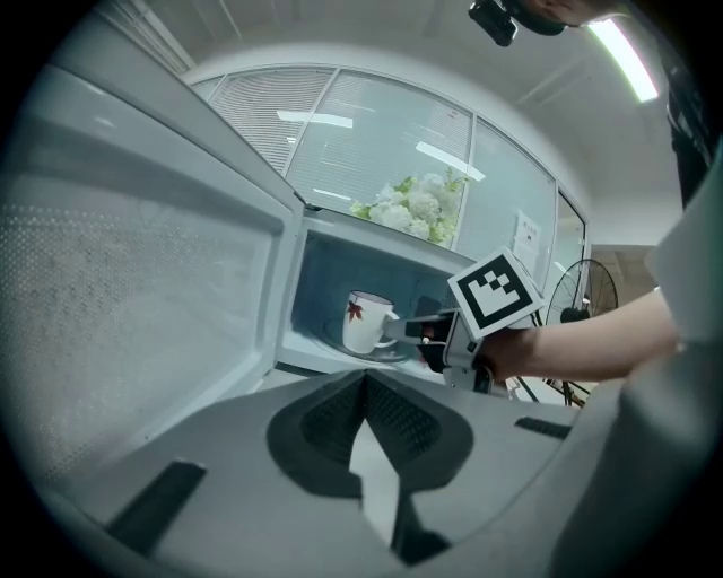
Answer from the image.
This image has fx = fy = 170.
How far away from the viewer does pixel 397,291 sit? About 19.7 inches.
Give me the depth of the cup. Not visible? Then just say null. Roughly 10.1 inches.
